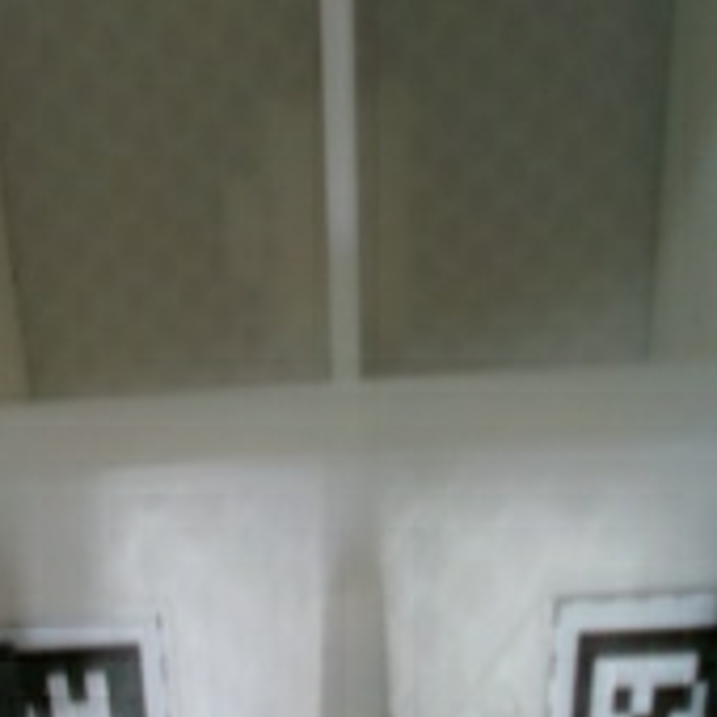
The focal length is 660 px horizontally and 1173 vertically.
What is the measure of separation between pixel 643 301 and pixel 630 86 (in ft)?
0.080

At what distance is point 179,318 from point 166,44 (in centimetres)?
3.0

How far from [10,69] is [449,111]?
82mm

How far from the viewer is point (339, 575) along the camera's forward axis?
7.4cm

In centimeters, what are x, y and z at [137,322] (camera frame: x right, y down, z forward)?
(-4.5, -0.4, 13.2)

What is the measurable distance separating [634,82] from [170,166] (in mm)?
87

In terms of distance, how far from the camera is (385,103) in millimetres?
124

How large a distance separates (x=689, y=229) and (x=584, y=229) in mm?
18

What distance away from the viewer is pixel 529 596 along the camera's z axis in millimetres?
75

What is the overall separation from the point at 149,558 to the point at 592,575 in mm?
48

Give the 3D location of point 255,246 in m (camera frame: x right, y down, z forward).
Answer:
(-0.020, -0.012, 0.129)

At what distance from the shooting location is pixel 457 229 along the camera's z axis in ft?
0.425

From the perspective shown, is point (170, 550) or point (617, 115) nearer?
point (170, 550)

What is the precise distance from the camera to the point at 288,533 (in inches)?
2.85

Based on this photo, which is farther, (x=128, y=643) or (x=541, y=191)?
(x=541, y=191)

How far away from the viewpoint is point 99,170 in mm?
125

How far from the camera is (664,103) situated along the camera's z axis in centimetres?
12.6

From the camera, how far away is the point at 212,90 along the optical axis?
12.2 cm

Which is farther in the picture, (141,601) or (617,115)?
(617,115)

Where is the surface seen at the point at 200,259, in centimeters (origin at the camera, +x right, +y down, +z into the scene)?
(-3.1, -1.1, 12.9)

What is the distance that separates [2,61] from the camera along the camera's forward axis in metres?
0.120
